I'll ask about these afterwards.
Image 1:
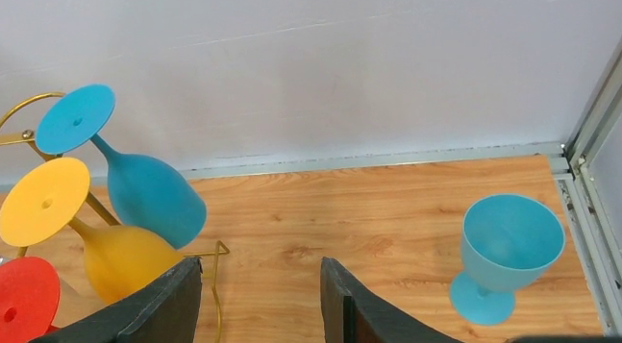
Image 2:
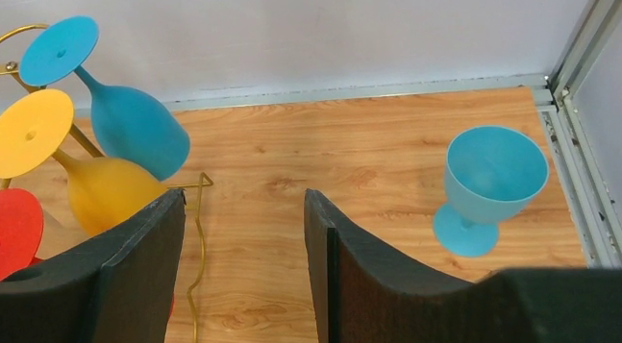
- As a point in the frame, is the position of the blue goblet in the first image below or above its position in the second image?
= below
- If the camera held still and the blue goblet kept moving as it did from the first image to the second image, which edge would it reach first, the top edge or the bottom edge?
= the top edge
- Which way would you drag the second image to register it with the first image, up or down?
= down
